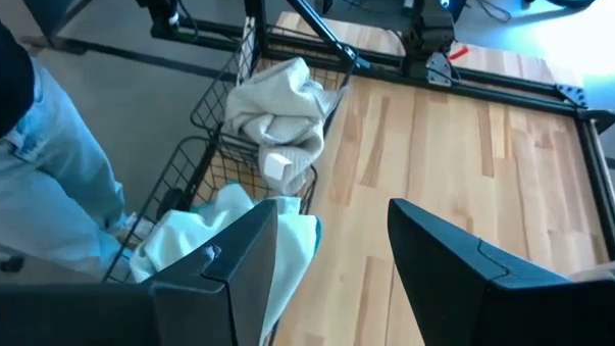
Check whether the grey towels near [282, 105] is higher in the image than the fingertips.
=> Yes.
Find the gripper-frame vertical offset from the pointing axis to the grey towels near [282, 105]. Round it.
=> It's 5 centimeters down.
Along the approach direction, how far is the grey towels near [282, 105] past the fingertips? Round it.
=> 43 centimeters in the pointing direction.
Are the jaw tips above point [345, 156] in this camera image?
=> No.
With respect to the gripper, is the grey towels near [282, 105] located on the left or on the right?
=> Looks like left.
